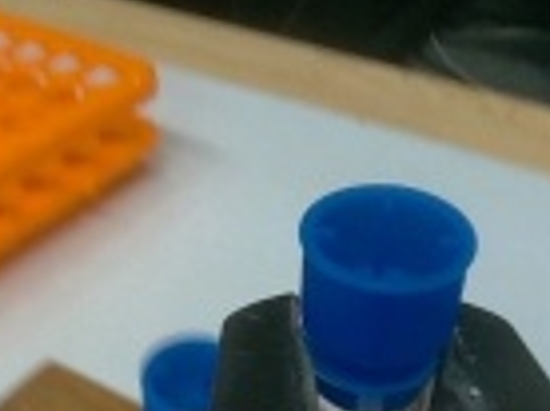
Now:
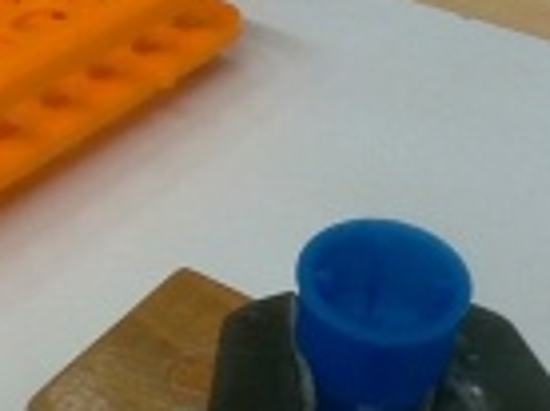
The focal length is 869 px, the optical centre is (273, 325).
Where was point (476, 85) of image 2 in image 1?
hidden
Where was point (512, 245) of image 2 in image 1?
hidden
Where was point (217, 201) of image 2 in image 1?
[132, 293]
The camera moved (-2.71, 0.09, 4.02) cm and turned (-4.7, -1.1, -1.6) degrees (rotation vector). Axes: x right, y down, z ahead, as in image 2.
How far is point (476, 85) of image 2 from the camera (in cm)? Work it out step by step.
Same point in image 1: hidden, so can't triangulate
Depth by eye ≈ 33.1 cm
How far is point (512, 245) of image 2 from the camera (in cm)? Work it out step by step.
Same point in image 1: hidden, so can't triangulate
Depth by eye ≈ 26.7 cm
